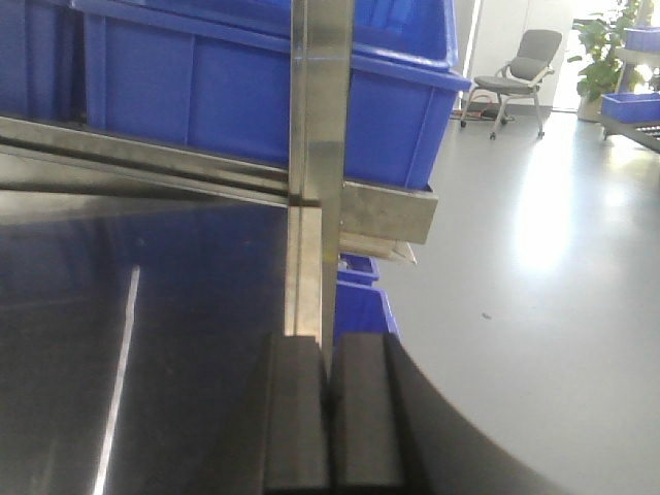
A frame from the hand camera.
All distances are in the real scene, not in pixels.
How much distance lies between pixel (513,303) and pixel (386,448), point to point?
Answer:
About 92.7 inches, straight-line.
How far is pixel (5,51) away from pixel (286,395)?
Answer:
Roughly 27.2 inches in a straight line.
Depth to pixel (571,409), please.
Answer:
Somewhere near 68.0 inches.
Compute the depth of pixel (308,177) in camera coordinates.
Answer:
Its depth is about 24.1 inches.
What is the distance between the camera and pixel (342,310)?
Answer:
Roughly 53.9 inches from the viewpoint.
More than 50 inches between the camera and pixel (5,51)? (yes/no)
Answer:
No.
Work out how far pixel (386,448) is from the camera's viewpoint.
Answer:
Around 3.3 inches.
Looking from the camera, how much further away is pixel (513,303) than pixel (286,395)?
Answer:
It's 85.9 inches farther away.
